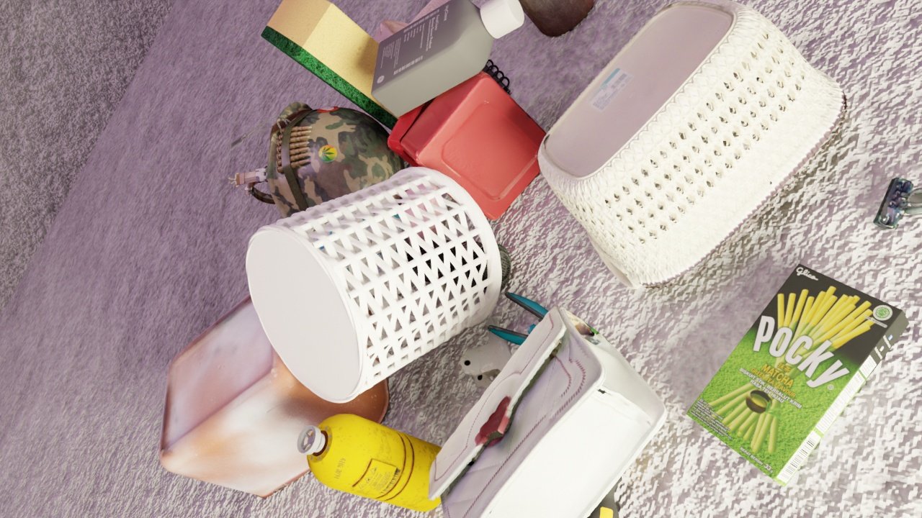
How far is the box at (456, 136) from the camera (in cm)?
76.8
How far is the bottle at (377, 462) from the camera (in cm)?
64.2
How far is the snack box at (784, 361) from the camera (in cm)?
49.7
